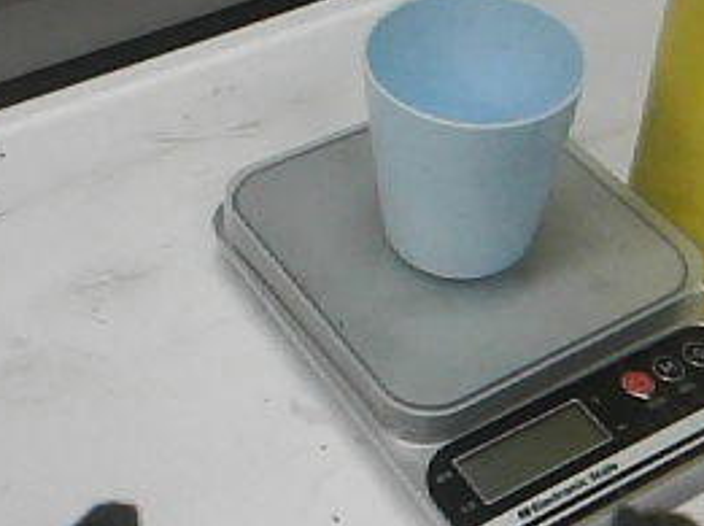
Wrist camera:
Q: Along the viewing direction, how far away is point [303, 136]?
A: 60.2 centimetres
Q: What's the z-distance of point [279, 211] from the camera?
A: 50.7 centimetres
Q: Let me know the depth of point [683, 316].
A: 48.8 centimetres
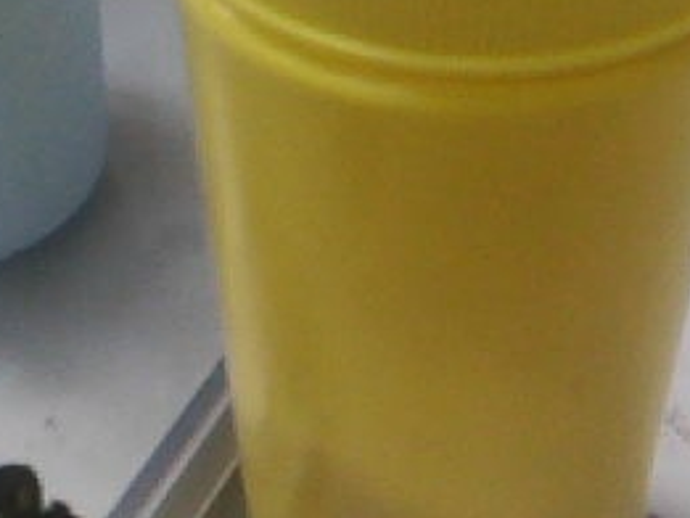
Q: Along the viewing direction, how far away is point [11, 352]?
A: 23.6 centimetres
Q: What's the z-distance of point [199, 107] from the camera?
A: 14.3 centimetres
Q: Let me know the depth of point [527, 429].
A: 15.6 centimetres
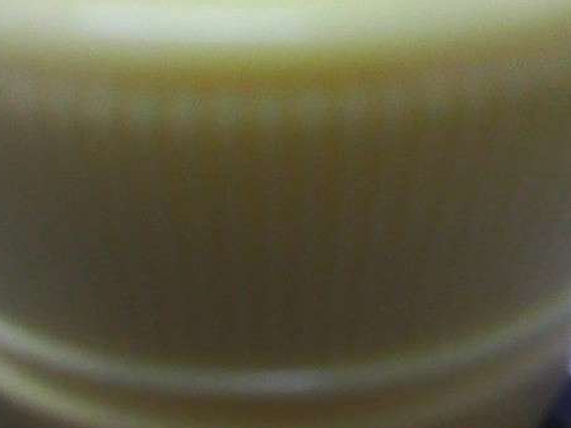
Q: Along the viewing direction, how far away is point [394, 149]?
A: 10.3 centimetres
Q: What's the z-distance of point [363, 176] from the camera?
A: 9.8 centimetres
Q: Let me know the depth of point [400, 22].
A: 24.4 centimetres
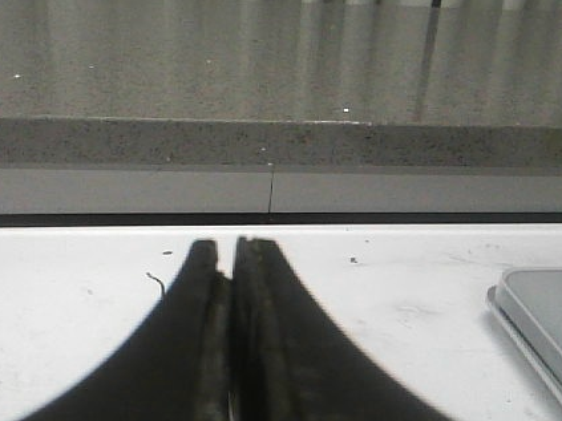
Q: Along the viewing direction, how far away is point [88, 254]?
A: 50.0 centimetres
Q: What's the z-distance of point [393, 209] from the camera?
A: 59.1 centimetres
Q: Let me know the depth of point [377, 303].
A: 47.8 centimetres
